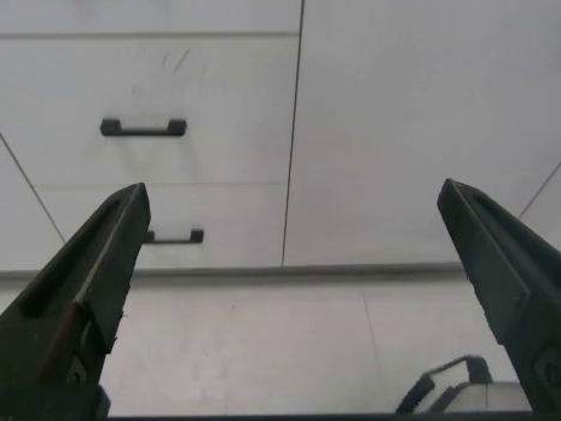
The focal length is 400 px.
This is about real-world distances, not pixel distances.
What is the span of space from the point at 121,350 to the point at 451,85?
69.4 centimetres

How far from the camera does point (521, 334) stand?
0.290 ft

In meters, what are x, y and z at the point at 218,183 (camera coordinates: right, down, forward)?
(-0.091, -0.039, 0.560)

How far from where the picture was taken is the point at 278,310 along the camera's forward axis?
790 millimetres

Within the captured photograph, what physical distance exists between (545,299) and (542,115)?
0.535m

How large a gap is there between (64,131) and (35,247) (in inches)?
10.66

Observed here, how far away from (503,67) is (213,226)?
448 millimetres

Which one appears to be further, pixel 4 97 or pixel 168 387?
pixel 168 387

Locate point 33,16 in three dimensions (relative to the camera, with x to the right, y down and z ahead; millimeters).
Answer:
(-243, -191, 372)

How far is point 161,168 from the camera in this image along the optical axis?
53.0 centimetres

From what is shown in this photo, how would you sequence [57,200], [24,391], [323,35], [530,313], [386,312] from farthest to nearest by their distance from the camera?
[386,312]
[57,200]
[323,35]
[530,313]
[24,391]

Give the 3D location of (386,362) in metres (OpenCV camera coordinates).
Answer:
(0.197, 0.285, 0.740)

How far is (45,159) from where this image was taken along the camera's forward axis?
502 millimetres

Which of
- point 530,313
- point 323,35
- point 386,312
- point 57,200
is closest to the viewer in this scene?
point 530,313

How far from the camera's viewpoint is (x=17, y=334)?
70 mm

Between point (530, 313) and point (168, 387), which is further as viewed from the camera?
point (168, 387)

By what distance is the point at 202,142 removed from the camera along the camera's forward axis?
1.647ft

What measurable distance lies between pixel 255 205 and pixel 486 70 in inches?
13.65

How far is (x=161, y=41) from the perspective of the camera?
40.1cm

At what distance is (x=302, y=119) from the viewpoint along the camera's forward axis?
1.604 ft

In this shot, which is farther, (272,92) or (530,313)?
(272,92)

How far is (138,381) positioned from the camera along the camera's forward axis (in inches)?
27.00

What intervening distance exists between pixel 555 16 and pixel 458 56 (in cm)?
9.8
